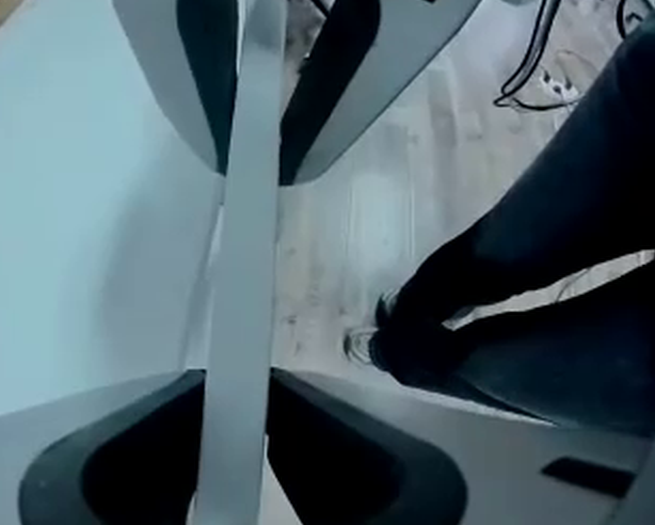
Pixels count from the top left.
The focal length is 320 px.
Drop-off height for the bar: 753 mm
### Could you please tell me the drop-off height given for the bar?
753 mm

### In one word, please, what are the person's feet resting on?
Floor

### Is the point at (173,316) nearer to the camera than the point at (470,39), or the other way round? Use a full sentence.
The point at (470,39) and the point at (173,316) differ in depth, and the closer of them is the point at (173,316).

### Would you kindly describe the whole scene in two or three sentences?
The view looks down past grey and black gripper parts at the top and bottom, with a long pale bar running between them. On the right, someone in dark trousers is on a light wood-look floor, with some dark cables near the top right corner. A smooth, pale surface fills much of the left side.

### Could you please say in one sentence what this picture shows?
A pale bar and the grey and black jaws of a gripper are seen from above, with a person's dark-trousered legs and a light wood-look floor beyond them.

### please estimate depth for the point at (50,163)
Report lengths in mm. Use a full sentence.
The point at (50,163) lies at roughly 180 mm from the camera.

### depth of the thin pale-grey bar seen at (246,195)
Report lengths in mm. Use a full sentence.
The distance between the camera and the thin pale-grey bar seen at (246,195) comes out to 102 mm.

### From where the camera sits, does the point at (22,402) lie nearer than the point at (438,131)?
yes

